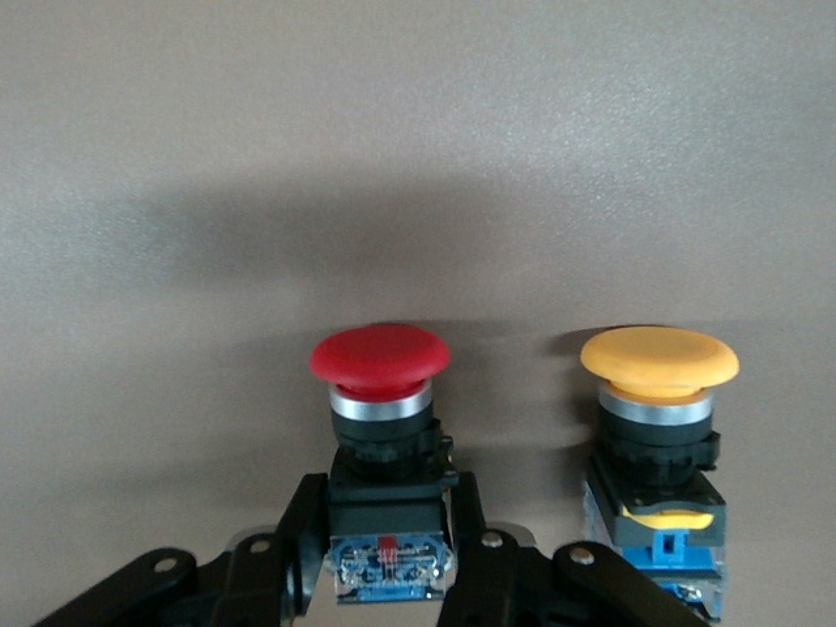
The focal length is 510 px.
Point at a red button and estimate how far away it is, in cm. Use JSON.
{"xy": [375, 362], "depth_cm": 13.8}
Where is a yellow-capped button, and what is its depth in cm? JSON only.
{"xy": [648, 362], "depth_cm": 13.3}
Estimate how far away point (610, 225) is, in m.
0.147
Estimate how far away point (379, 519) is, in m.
0.143
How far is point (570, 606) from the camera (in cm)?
10.2
